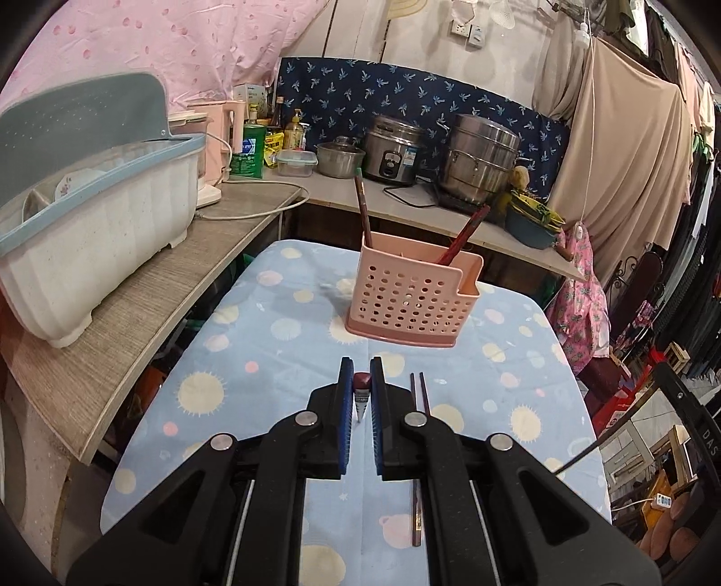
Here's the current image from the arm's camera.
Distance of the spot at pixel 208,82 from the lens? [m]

around 0.59 m

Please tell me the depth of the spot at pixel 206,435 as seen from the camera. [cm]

around 25 cm

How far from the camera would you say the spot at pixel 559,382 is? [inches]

around 16 in

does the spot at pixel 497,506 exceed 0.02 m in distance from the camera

yes

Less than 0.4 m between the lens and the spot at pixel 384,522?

yes

